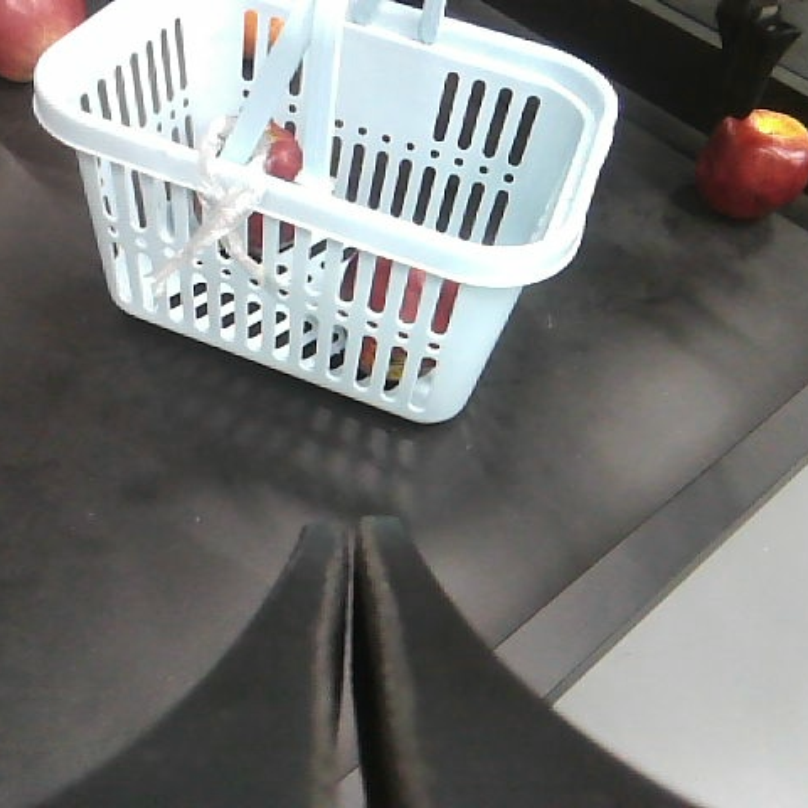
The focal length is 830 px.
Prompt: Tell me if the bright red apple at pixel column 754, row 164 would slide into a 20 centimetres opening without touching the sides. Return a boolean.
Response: true

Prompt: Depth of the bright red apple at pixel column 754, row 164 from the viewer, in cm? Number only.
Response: 58.8

